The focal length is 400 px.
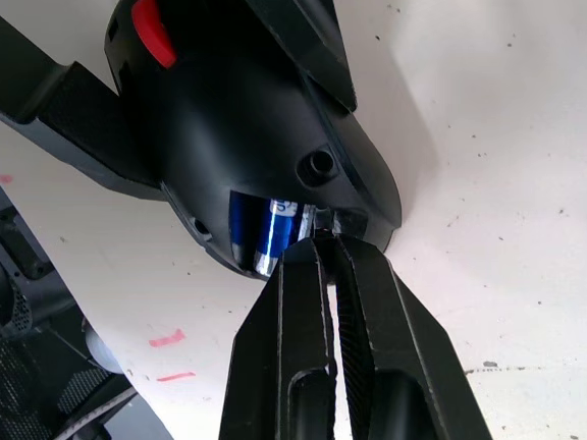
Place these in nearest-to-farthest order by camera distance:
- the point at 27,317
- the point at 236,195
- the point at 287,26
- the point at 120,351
the point at 287,26
the point at 236,195
the point at 120,351
the point at 27,317

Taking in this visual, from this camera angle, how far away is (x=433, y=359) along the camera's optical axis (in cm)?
6.2

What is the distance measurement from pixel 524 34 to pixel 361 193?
55 mm

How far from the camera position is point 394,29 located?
4.11 inches

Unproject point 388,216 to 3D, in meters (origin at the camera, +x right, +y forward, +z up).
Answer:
(0.025, 0.105, 0.001)

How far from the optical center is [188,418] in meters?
0.196

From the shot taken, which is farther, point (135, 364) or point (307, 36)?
point (135, 364)

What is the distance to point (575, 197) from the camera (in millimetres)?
108

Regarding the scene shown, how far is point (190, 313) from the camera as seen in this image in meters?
0.165

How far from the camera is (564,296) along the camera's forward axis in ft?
0.388

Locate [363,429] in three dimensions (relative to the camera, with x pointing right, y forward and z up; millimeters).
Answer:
(11, 64, -34)

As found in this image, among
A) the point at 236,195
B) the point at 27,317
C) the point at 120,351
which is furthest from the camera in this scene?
the point at 27,317

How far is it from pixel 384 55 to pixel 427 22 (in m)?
0.013

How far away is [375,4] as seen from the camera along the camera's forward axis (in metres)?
0.104

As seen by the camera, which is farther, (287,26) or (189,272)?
(189,272)

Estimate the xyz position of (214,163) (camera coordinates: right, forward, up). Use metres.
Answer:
(-0.020, 0.101, 0.014)

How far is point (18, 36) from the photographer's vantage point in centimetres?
10.2

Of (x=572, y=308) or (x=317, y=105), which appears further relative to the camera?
(x=572, y=308)

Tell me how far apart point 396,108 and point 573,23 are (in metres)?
0.043

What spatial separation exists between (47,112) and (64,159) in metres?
0.013

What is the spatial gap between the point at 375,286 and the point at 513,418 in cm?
10.6

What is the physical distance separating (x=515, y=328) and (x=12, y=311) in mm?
339

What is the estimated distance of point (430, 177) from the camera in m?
0.116
